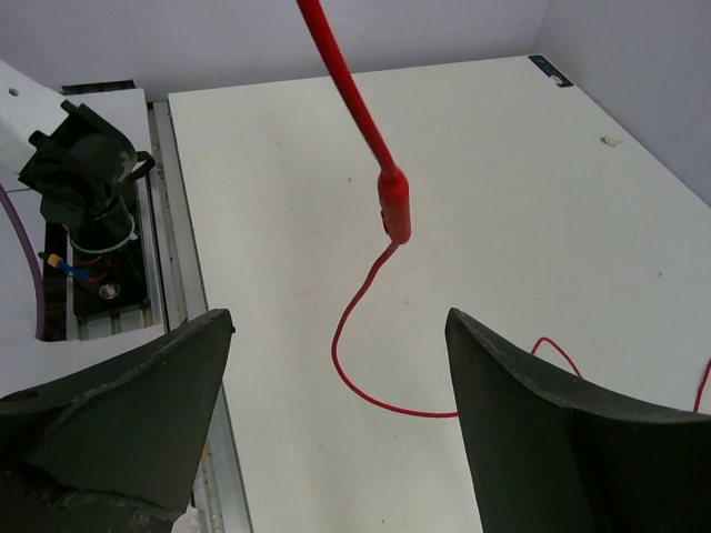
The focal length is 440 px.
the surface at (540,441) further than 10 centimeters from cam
No

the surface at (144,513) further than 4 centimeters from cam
Yes

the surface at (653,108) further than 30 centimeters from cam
Yes

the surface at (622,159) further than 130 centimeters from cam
No

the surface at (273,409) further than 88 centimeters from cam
No

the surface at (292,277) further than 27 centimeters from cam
Yes

